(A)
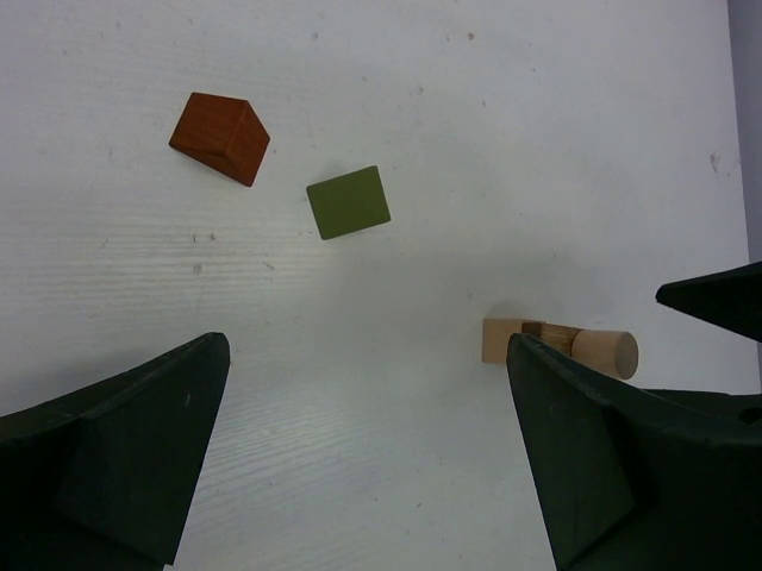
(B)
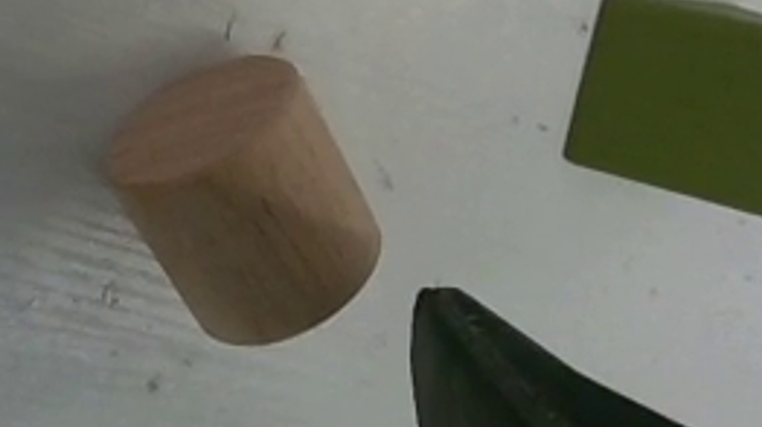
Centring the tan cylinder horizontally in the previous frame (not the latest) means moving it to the left.
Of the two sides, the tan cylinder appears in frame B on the left.
